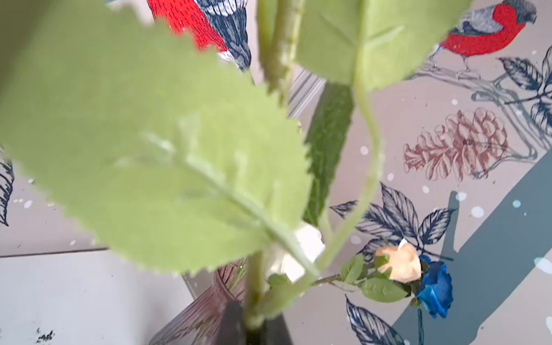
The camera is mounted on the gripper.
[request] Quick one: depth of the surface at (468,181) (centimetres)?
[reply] 66 centimetres.
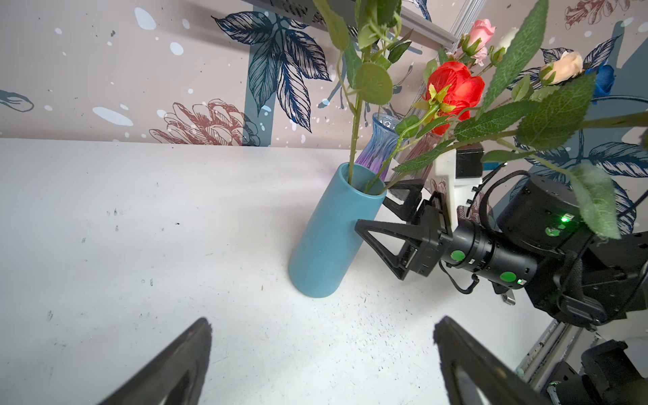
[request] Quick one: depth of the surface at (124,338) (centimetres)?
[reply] 28 centimetres.
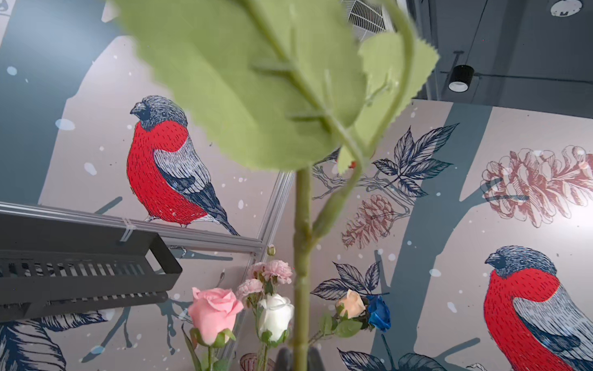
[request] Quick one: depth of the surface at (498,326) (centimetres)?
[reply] 57 centimetres.
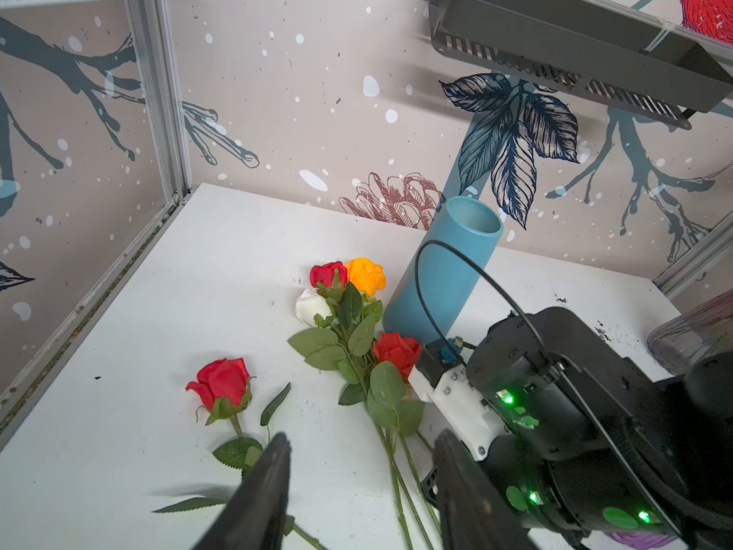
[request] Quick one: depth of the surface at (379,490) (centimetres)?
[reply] 34 centimetres.
